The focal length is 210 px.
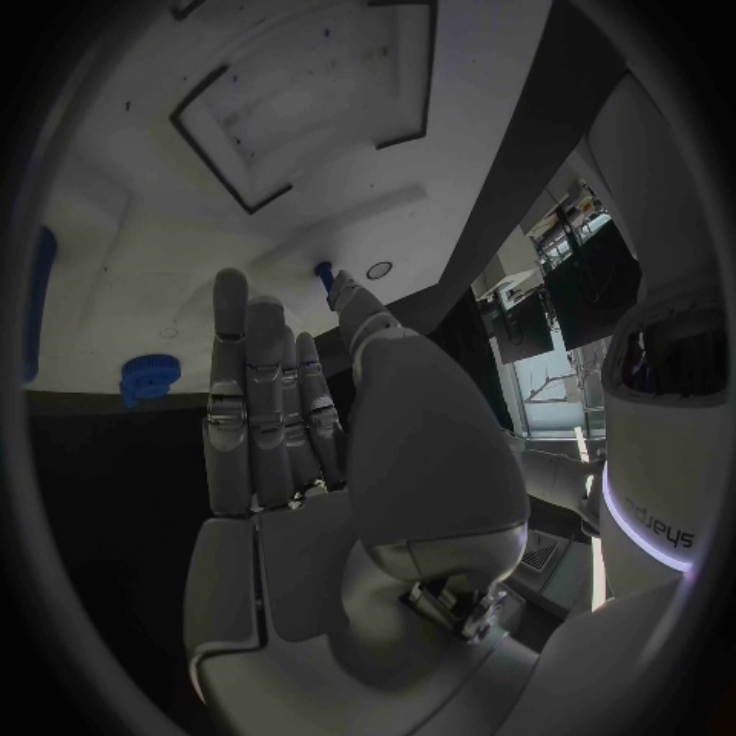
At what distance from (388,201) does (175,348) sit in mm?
188

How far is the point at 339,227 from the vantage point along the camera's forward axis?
102 mm

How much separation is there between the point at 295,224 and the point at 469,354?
1.44m

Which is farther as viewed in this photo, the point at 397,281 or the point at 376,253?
the point at 397,281

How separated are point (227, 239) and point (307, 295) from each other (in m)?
0.08

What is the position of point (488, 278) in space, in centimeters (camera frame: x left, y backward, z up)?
(-93.5, -131.8, 52.6)

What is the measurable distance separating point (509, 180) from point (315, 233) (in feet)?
0.47

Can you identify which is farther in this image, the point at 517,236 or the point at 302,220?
the point at 517,236

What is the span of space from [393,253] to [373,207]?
0.05 m

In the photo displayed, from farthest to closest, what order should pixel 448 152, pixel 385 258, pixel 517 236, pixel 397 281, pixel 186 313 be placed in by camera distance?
pixel 517 236
pixel 397 281
pixel 385 258
pixel 186 313
pixel 448 152

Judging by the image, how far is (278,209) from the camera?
0.08 meters

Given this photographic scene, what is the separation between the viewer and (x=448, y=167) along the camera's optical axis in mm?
88

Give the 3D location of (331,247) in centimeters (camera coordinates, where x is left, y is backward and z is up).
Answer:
(1.8, -11.5, 5.7)

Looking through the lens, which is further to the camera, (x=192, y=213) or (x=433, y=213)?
(x=433, y=213)

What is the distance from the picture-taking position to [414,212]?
0.373ft

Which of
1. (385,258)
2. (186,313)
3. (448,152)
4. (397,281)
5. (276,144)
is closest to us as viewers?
(276,144)

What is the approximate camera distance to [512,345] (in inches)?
55.31

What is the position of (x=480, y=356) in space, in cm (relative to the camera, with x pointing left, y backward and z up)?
(-83.1, -131.7, 5.8)

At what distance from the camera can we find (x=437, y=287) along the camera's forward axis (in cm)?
27.6

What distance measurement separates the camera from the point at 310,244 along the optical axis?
4.15 inches

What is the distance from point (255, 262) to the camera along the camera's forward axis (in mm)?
102

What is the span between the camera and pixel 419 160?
3.14 inches

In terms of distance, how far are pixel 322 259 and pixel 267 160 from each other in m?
0.08
